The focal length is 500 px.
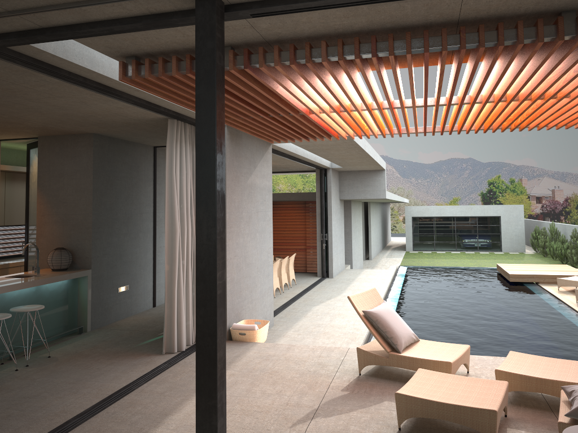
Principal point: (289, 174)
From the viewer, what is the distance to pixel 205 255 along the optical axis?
265 cm

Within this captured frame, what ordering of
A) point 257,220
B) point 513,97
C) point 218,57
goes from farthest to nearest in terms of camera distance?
point 257,220
point 513,97
point 218,57

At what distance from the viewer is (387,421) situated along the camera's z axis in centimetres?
418

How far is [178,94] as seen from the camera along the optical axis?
438 cm

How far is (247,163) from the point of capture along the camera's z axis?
25.7ft

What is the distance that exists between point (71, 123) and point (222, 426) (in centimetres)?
520

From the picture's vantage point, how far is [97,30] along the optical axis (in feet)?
10.3

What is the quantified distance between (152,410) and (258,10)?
361 centimetres

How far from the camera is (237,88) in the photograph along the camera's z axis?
4247 millimetres

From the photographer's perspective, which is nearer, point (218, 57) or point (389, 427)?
point (218, 57)

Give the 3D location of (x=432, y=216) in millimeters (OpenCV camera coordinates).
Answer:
(8770, 2549, 30571)

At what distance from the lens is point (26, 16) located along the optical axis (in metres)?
3.00

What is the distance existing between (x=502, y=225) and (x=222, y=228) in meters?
29.9

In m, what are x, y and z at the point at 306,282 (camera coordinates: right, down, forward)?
(0.49, 2.98, 13.74)

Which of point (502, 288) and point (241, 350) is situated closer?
point (241, 350)

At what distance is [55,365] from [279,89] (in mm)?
4205

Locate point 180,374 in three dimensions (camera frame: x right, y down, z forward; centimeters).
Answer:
(-118, 218, 543)

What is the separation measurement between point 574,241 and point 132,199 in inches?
765

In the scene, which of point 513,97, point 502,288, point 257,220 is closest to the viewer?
point 513,97

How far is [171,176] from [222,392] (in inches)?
158

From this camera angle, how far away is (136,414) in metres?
4.39

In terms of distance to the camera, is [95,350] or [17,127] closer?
[95,350]

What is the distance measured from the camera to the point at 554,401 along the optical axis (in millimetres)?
4551
